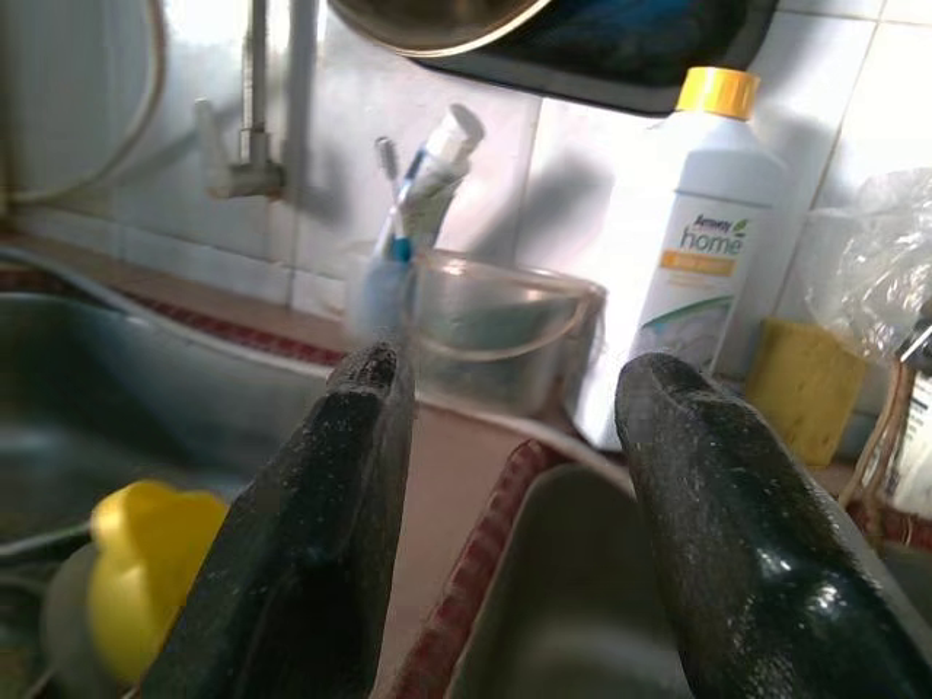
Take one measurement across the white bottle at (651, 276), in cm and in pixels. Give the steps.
Real size ≈ 22.6 cm
Edge pixels: (583, 434), (740, 72)
Size in the image = sqrt((740 - 583)^2 + (434 - 72)^2) = 395 px
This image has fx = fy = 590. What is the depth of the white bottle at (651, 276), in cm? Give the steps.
Depth = focal length * real size / size in the image = 590 * 22.6 / 395 = 33.8 cm
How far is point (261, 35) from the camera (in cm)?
44.1
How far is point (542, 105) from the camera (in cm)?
42.1
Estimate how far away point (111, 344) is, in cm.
48.1
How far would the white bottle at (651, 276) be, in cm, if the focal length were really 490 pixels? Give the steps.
Depth = focal length * real size / size in the image = 490 * 22.6 / 395 = 28.0 cm
